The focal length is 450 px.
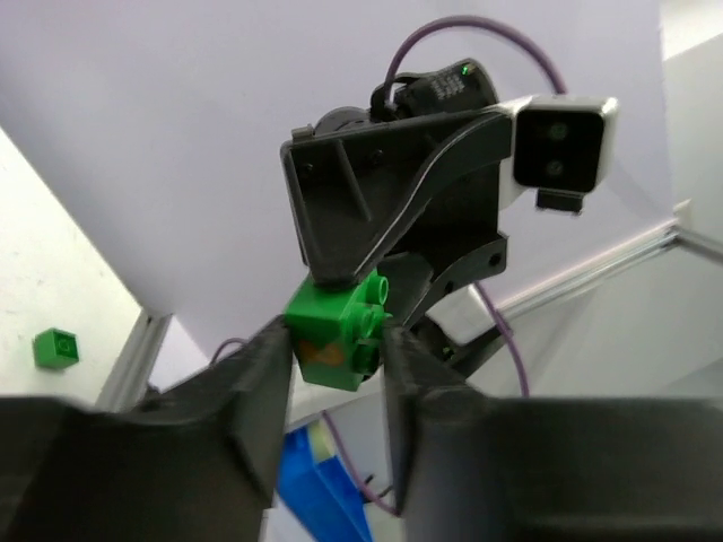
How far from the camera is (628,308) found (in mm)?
979

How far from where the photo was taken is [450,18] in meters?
0.63

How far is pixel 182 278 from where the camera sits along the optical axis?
73.4 centimetres

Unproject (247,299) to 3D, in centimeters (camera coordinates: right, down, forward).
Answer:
(-18.4, 4.3, 77.6)

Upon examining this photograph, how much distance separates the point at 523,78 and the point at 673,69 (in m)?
0.34

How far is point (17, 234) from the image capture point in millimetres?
485

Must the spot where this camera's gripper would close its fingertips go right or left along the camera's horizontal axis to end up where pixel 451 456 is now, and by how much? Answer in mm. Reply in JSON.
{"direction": "right", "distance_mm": 16}

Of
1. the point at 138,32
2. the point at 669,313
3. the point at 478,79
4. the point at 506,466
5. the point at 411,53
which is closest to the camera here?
the point at 506,466

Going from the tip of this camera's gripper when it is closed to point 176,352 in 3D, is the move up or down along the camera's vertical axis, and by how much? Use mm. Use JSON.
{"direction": "down", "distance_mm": 108}

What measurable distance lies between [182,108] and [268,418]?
24.83 inches

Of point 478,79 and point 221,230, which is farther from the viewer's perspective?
point 221,230

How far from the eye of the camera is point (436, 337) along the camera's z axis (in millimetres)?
515

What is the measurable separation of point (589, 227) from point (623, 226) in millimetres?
75

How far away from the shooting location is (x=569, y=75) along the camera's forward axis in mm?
698

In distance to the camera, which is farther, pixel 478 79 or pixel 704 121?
pixel 704 121

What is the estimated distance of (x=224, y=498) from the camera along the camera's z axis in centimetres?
7.5

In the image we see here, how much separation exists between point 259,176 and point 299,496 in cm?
59.4

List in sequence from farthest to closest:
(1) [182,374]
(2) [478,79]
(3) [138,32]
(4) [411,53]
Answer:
(1) [182,374] → (4) [411,53] → (3) [138,32] → (2) [478,79]

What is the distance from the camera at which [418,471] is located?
0.07 meters

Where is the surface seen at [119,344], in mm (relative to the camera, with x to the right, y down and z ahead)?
(-306, 91, 575)

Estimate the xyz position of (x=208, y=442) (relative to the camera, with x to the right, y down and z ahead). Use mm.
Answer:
(-22, 25, 67)

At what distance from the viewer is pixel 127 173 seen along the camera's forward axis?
2.132ft

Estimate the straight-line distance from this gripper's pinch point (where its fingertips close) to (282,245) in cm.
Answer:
61.1

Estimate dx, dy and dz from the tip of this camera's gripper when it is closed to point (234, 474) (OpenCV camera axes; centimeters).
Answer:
(-1.6, 2.0, -6.9)

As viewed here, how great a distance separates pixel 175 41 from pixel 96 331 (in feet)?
1.31

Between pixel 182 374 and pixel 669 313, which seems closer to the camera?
pixel 182 374

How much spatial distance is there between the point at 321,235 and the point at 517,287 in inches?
29.98
